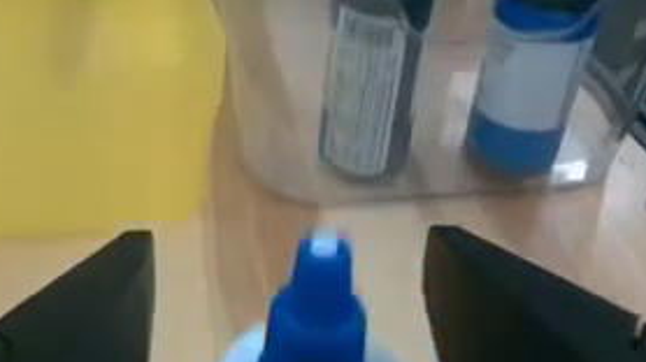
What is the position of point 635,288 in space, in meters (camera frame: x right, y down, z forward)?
(0.101, 0.035, 0.263)

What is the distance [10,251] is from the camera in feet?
0.820

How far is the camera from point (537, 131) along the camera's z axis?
0.285m

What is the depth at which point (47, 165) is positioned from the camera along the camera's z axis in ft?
0.780

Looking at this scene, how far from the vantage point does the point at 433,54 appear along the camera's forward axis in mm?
259

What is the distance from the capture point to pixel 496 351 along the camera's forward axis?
3.51 inches

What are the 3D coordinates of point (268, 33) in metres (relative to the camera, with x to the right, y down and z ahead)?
(-0.019, -0.051, 0.259)

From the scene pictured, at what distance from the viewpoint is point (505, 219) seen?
28.7 centimetres

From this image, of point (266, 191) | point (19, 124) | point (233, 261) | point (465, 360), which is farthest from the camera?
point (266, 191)

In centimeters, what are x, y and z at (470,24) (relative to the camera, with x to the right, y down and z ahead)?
(4.8, -5.2, 25.4)

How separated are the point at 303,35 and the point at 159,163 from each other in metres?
0.066

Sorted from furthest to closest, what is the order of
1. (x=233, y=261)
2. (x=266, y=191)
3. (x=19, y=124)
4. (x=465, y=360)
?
(x=266, y=191) → (x=233, y=261) → (x=19, y=124) → (x=465, y=360)

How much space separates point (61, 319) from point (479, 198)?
23.6 cm

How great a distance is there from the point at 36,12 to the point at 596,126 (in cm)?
28.6

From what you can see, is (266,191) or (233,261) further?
(266,191)

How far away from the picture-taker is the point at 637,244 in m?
0.281

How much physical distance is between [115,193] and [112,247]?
0.163 m

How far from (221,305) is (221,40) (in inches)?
3.31

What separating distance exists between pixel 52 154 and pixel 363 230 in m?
0.112

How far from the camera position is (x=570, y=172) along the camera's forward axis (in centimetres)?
30.2

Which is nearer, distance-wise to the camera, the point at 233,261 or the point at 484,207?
the point at 233,261

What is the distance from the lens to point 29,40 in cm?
36.9
